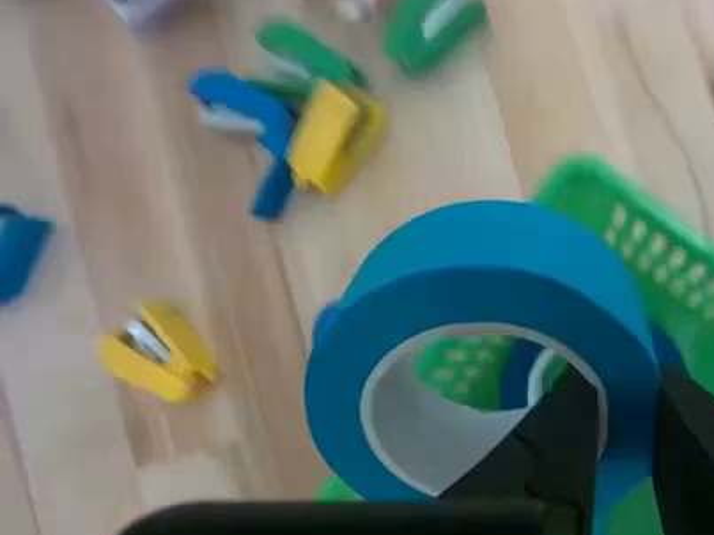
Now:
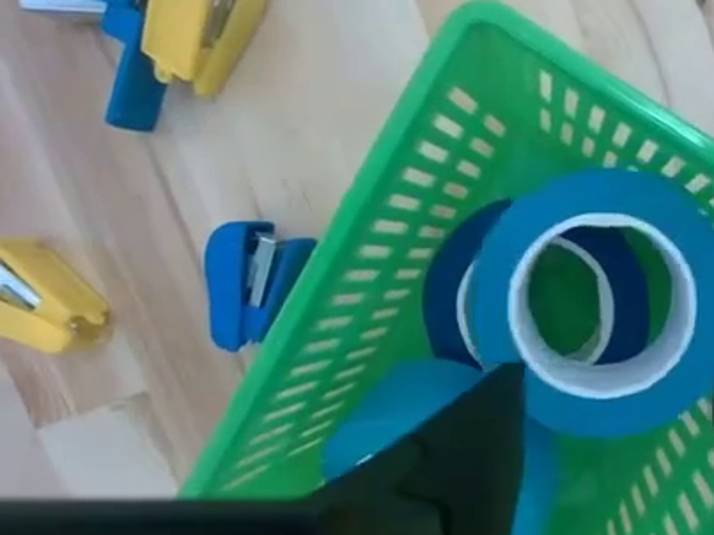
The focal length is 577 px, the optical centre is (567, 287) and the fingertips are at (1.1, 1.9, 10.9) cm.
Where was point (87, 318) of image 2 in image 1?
[203, 374]
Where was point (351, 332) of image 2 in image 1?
[449, 387]
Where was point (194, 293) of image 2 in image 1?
[291, 361]
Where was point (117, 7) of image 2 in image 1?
[272, 127]
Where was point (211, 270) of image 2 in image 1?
[317, 342]
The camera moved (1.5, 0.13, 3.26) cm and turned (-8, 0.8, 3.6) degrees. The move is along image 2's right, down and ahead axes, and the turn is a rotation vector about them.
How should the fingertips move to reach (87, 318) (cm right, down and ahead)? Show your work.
Same point in image 1: (203, 374)
Lens distortion: small
Corrected for the turn = (203, 374) rotated by (8, -0.8, -3.6) degrees = (200, 316)
Shift in x = 200 - 87 = 113 px
Pixels from centre = 200 - 567 = -367 px
Depth = (focal length * move right - pixels from centre * move ahead) / shift = (577 * 1.5 - (-367) * 3.26) / 113 = (865.5 - (-1196.42)) / 113 = 2061.92 / 113 = 18.2 cm
Right of the camera: about -15.3 cm
Down from the camera: about 1.0 cm
Offset = (right, down, depth) - fingertips = (-15.3, 1.0, 18.2) - (1.1, 1.9, 10.9) = (-16.4, -0.9, 7.3) cm
Is that point where the fingertips would close? no
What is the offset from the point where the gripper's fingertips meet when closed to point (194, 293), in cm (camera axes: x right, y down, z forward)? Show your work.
Same point in image 1: (291, 361)
Lens distortion: small
Corrected for the turn = (291, 361) rotated by (8, -0.8, -3.6) degrees = (287, 298)
Shift in x = 287 - 194 = 93 px
Pixels from centre = 287 - 567 = -280 px
Depth = (focal length * move right - pixels from centre * move ahead) / shift = (577 * 1.5 - (-280) * 3.26) / 93 = (865.5 - (-912.8)) / 93 = 1778.3 / 93 = 19.1 cm
Right of the camera: about -12.5 cm
Down from the camera: about 0.2 cm
Offset = (right, down, depth) - fingertips = (-12.5, 0.2, 19.1) - (1.1, 1.9, 10.9) = (-13.6, -1.7, 8.2) cm
Is that point where the fingertips would close? no
